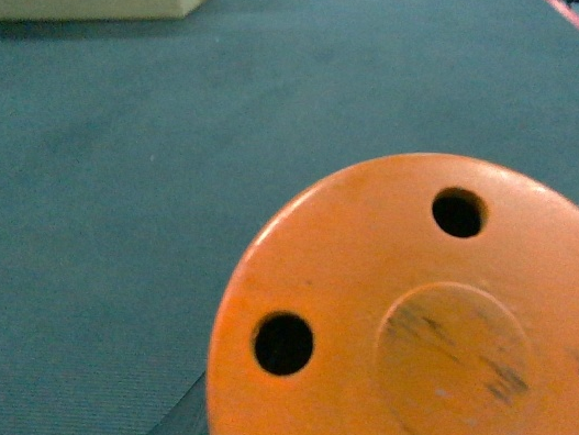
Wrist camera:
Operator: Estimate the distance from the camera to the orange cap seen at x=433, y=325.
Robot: 6.5 cm
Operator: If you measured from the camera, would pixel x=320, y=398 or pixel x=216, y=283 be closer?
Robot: pixel x=320, y=398
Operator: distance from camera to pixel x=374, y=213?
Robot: 7.3 cm
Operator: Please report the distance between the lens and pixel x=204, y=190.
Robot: 45.5 cm
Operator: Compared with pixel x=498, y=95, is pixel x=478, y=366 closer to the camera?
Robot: yes
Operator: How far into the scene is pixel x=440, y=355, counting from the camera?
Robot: 6.4 cm
